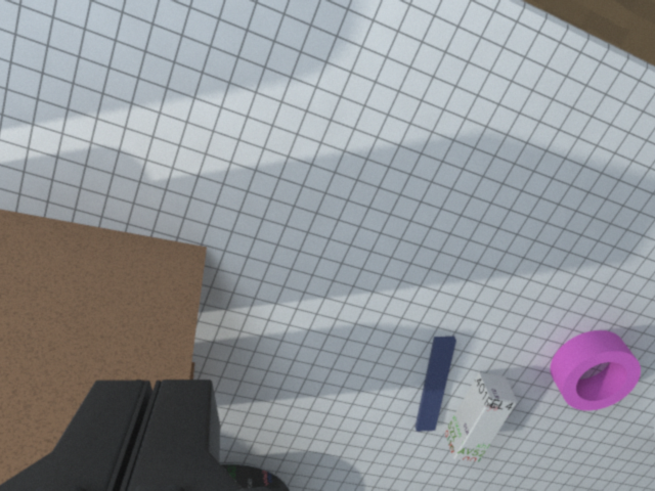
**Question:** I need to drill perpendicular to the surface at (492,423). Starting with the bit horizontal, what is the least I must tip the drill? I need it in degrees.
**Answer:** 90

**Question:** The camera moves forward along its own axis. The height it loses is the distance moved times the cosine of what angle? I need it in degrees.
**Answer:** 33

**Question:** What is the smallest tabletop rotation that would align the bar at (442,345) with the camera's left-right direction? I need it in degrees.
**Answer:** 86

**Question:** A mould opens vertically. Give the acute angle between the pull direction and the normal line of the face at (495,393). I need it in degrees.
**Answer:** 89

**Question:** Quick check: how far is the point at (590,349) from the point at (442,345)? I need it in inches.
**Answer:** 3.5

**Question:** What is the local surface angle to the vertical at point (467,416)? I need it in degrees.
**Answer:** 0

